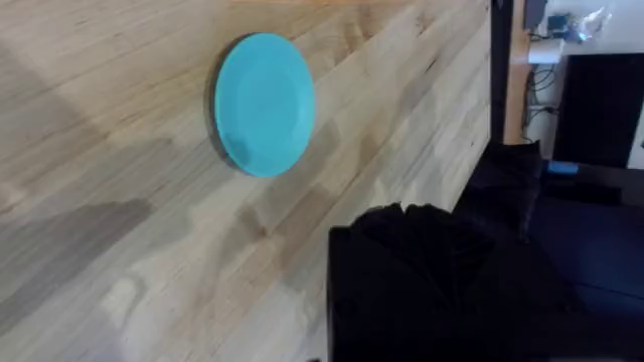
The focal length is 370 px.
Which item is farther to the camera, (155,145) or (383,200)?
(383,200)

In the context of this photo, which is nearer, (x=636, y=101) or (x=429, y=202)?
(x=429, y=202)

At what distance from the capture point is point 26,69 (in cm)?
17.9

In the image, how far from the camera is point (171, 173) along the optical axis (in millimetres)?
249

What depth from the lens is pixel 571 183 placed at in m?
2.128

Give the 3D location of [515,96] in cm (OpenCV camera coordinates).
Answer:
(104.6, -47.2, 194.9)

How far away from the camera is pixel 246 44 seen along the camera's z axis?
275mm

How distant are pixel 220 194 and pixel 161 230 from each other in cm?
5.3

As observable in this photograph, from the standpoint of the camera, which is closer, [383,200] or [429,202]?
[383,200]

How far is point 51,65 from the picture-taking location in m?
0.187

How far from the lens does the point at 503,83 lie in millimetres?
1799

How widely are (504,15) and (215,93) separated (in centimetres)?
179.2

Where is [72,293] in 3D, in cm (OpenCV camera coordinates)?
(-14.2, 6.3, 21.1)

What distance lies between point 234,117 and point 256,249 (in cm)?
12.0

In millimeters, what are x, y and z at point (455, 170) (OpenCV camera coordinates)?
(285, -30, 766)

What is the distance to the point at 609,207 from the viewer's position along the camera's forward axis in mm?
1962

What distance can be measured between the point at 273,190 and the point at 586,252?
7.200ft

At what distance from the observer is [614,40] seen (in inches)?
73.57

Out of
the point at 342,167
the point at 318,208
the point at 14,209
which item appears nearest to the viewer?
the point at 14,209

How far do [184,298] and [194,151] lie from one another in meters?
0.110

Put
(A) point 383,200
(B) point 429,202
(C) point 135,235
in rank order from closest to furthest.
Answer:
(C) point 135,235
(A) point 383,200
(B) point 429,202

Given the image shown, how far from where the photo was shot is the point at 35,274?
195 millimetres

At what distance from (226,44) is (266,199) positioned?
13.1 centimetres
